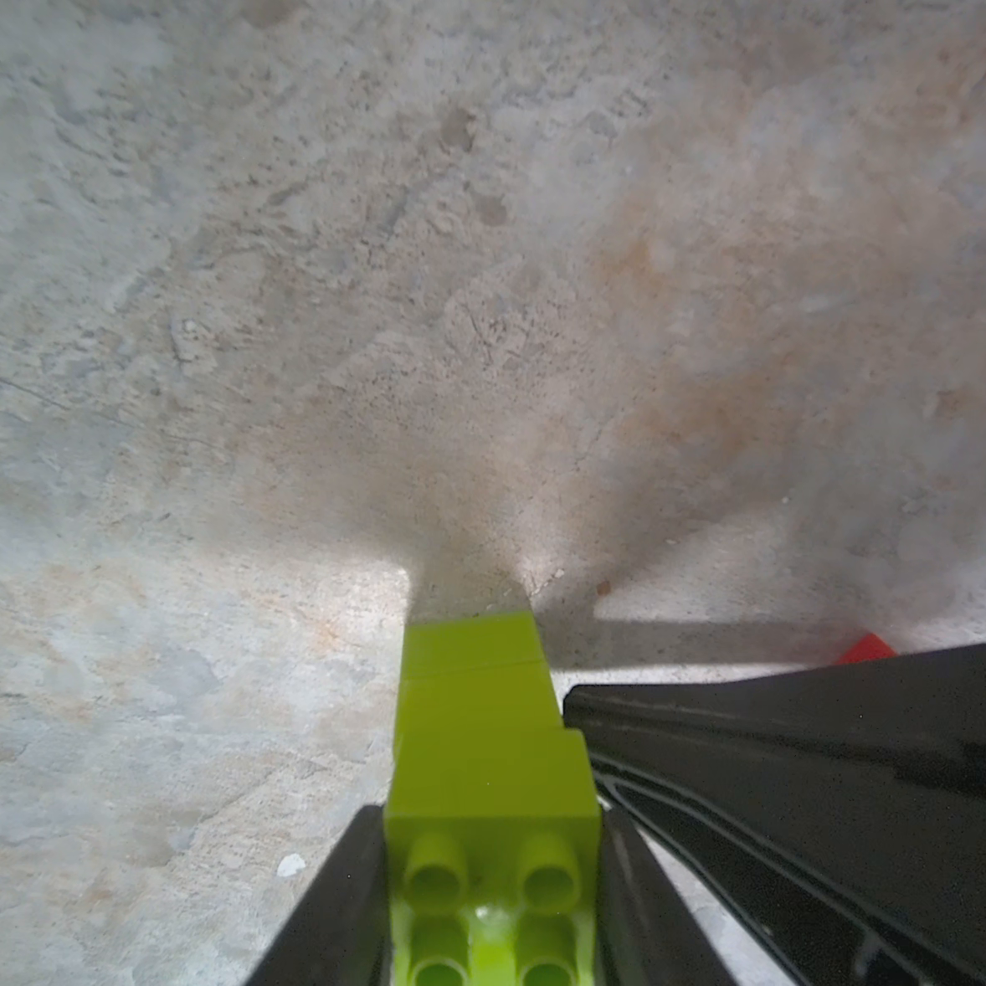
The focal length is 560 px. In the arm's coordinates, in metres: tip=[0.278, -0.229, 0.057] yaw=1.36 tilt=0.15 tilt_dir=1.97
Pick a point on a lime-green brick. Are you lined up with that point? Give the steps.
Lime-green brick: pixel (490, 803)
Going straight down, the gripper lands at: (499, 828)
Gap right in the image ≈ -0.002 m
Gap up in the image ≈ 0.014 m
Image right, in the arm's axes = (cos(yaw), sin(yaw)) = (cos(1.36), sin(1.36)) = (0.209, 0.978)
Image up, in the arm's axes = (-sin(yaw), cos(yaw)) = (-0.978, 0.209)
Move = gap right · image right + gap up · image up = -0.002 · (0.209, 0.978) + 0.014 · (-0.978, 0.209) = (-0.014, 0.001) m
Target = tip + move = (0.278, -0.229) + (-0.014, 0.001) = (0.264, -0.228) m
Distance to move = √((-0.014)² + 0.001²) = 0.014 m
Lined up (within 0.02 m)? 0.014 < 0.02, so yes
